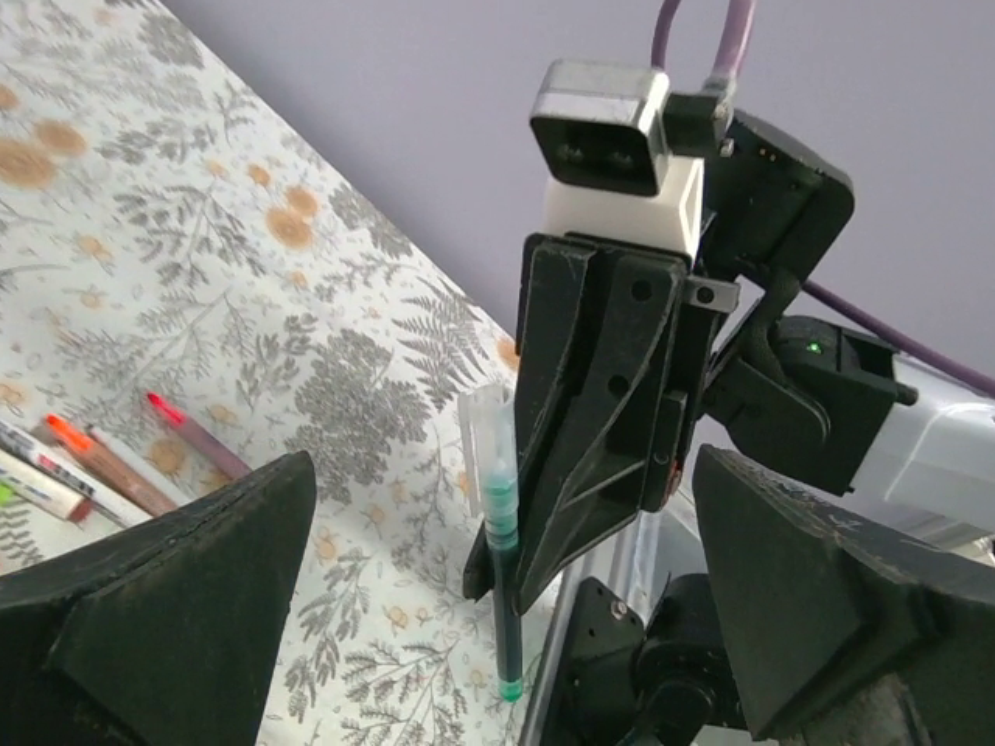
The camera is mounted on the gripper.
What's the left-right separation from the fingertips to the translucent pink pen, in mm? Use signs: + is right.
-180
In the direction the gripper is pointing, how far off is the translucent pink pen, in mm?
139
